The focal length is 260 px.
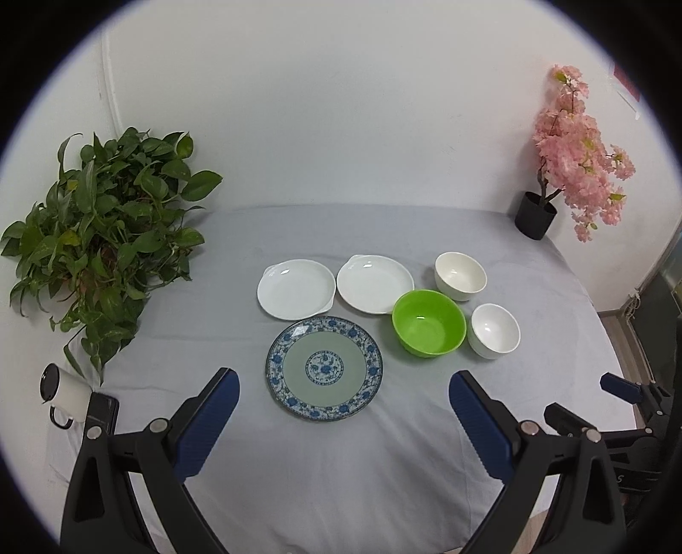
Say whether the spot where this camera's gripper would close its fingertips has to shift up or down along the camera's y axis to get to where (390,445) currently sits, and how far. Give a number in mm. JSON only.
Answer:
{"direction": "down", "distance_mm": 181}

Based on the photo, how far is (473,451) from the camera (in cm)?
30.5

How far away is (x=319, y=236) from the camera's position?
1.992 feet

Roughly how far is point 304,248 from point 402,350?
308mm

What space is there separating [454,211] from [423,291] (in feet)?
1.322

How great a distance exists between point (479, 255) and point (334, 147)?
44.5 cm

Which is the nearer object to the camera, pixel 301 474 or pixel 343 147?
pixel 301 474

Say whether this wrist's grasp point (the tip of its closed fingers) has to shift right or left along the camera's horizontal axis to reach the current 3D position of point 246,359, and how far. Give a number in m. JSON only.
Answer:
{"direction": "left", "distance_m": 0.158}

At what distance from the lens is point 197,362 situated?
39.4 cm

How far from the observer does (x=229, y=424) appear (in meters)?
0.332

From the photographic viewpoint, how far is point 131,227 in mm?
432

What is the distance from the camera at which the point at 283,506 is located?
0.259m

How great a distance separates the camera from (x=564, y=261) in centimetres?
58.7

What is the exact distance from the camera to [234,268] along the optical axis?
53.7 cm

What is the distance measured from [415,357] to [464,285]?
0.700ft

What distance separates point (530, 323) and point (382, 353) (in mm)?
338

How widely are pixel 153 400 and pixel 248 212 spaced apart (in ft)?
1.759

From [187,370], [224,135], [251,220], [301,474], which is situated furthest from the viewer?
[251,220]

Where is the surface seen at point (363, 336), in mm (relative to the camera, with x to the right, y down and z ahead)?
(35, 73, 430)

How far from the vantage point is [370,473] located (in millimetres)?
295

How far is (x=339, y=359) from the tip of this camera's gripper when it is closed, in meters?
0.290

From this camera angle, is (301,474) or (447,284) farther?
(447,284)

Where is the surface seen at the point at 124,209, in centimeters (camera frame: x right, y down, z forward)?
(-46.8, -17.9, 39.9)

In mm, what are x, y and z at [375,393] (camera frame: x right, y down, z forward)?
(49, 148, 364)

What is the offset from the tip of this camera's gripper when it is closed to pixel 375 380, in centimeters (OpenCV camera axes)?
(5.0, 9.8, 24.9)

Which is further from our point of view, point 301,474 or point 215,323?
point 215,323

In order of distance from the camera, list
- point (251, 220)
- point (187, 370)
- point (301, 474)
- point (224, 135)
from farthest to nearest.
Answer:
point (251, 220) → point (224, 135) → point (187, 370) → point (301, 474)
